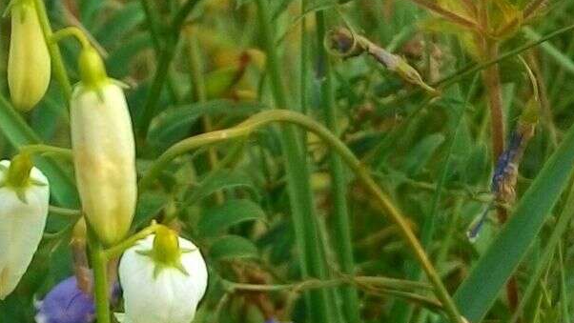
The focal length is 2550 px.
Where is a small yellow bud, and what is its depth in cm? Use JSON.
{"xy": [102, 150], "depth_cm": 21.4}
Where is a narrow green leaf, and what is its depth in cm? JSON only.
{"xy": [491, 269], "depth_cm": 31.5}
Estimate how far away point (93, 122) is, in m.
0.214
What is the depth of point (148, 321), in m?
0.228
